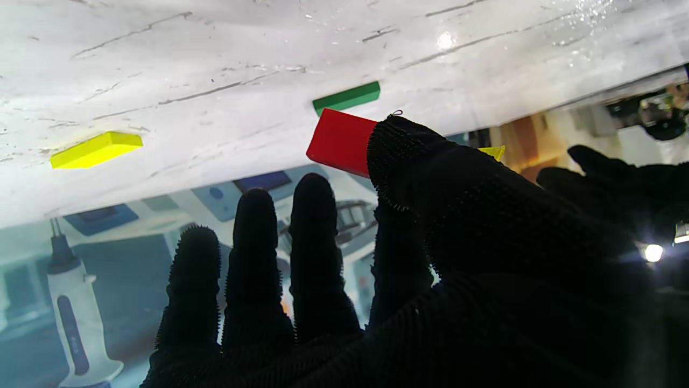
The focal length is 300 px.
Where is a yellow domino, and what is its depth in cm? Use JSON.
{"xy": [97, 149], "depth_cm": 14.7}
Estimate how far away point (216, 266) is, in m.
0.134
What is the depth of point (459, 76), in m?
0.218
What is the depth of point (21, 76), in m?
0.086
